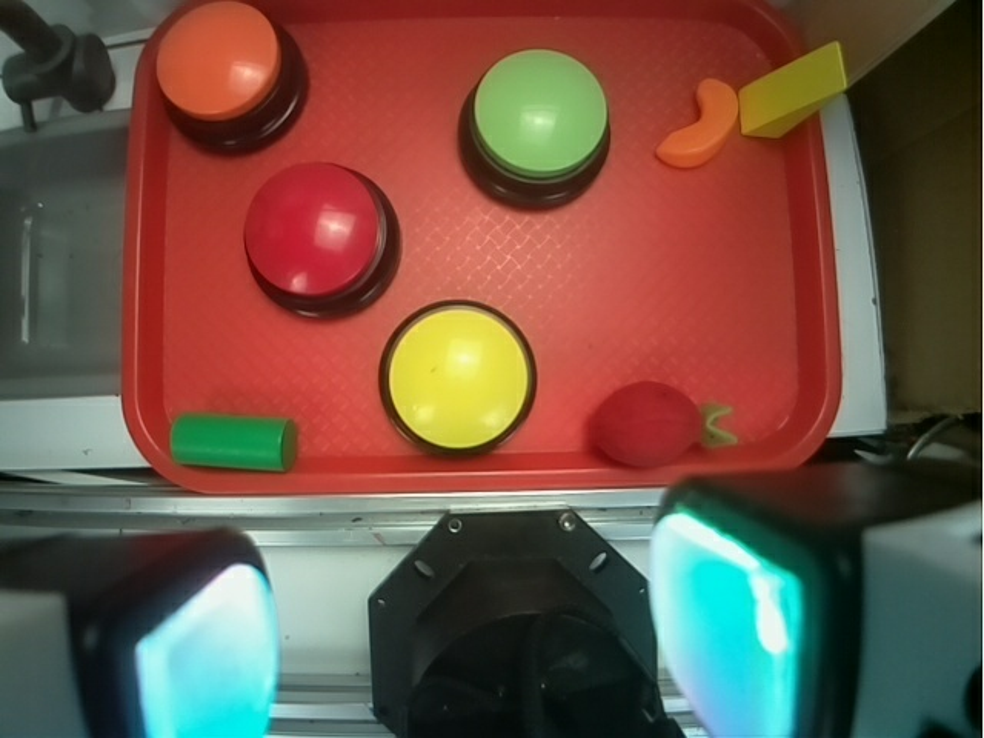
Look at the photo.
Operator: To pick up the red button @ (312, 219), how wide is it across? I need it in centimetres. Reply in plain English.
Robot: I'd put it at 7.1 cm.
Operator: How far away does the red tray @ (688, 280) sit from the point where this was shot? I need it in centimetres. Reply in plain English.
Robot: About 29.4 cm from the camera.
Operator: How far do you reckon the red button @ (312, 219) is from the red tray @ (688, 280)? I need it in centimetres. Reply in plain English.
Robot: Close to 21.2 cm.
